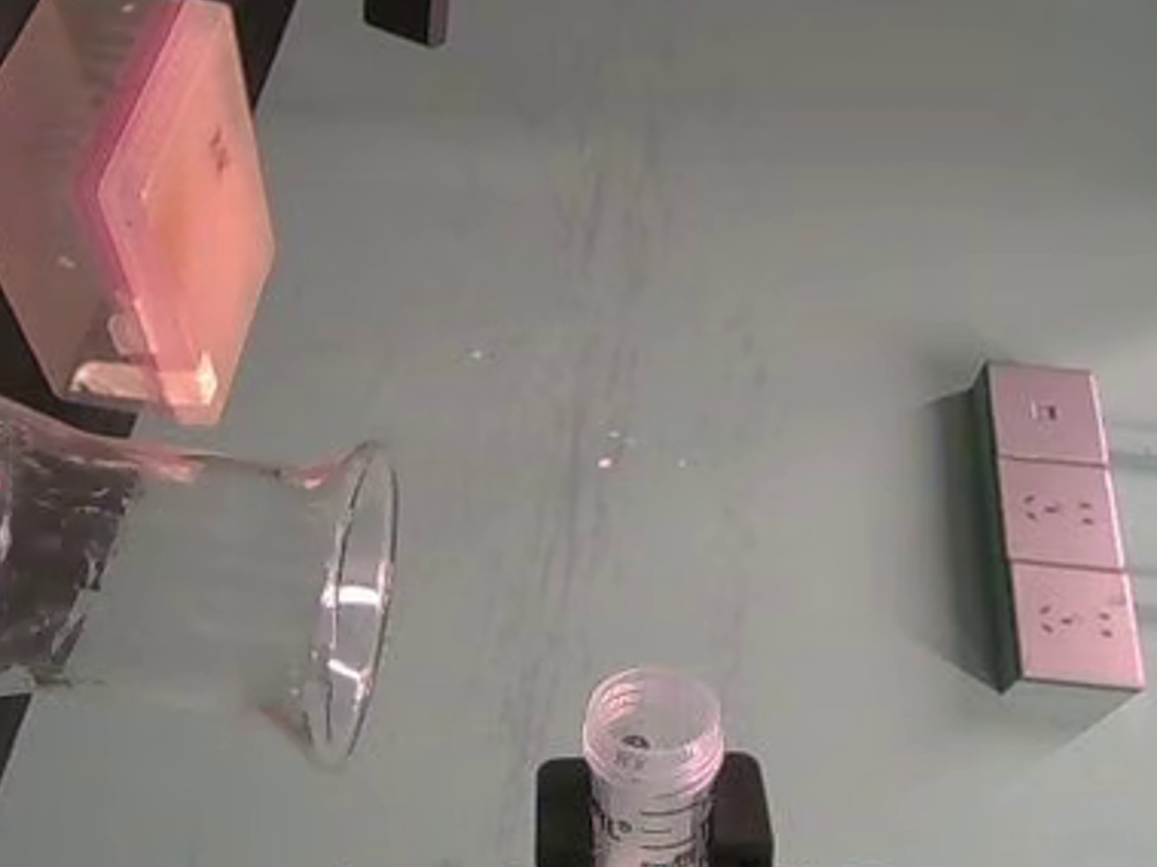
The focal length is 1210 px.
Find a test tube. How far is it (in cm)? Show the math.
Pixel: (654, 859)
Endpoints: (593, 851), (706, 851)
Apparent size = 706 - 593 = 113 px
Physical size ≈ 1.4 cm
Distance from the camera = focal length * physical size / apparent size = 1210 * 1.4 / 113 = 15.0 cm
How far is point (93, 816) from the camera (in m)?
0.717
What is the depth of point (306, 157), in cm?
100.4
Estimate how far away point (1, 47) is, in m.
0.336
